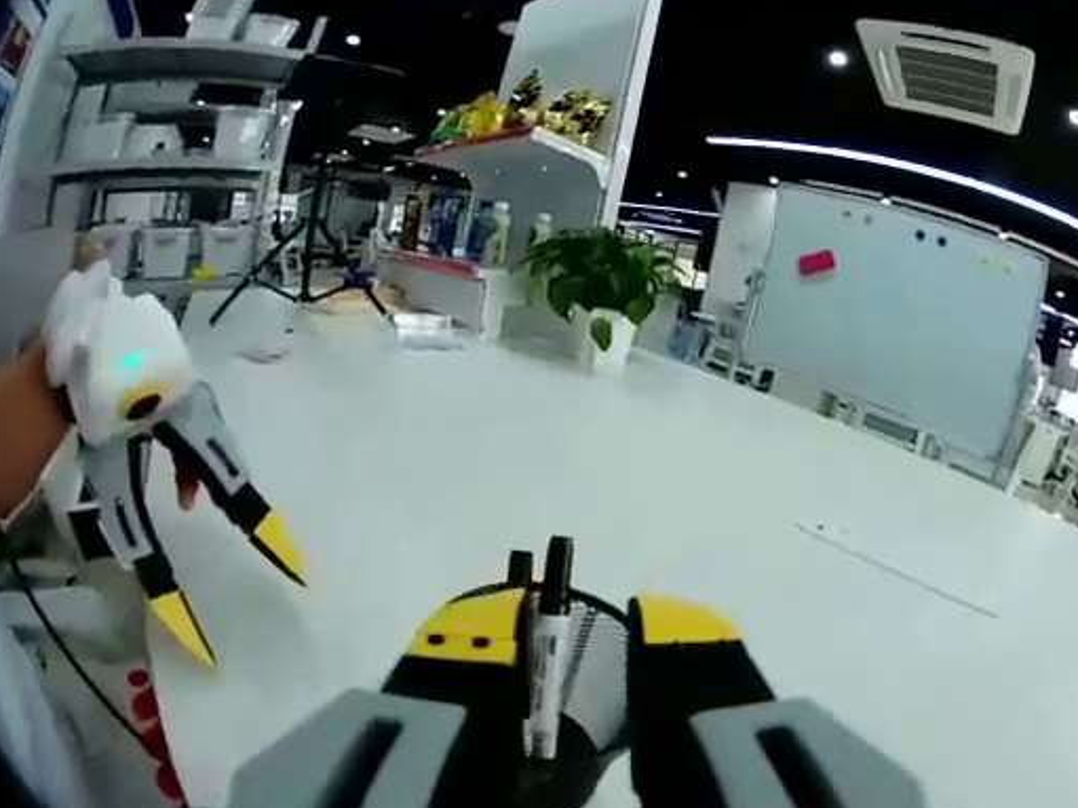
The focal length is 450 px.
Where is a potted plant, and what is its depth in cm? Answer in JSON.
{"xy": [602, 281], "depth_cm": 87.8}
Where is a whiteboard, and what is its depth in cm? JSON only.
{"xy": [916, 330], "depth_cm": 96.8}
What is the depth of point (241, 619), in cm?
18.4
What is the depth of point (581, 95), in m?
1.023
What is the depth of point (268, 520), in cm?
20.1
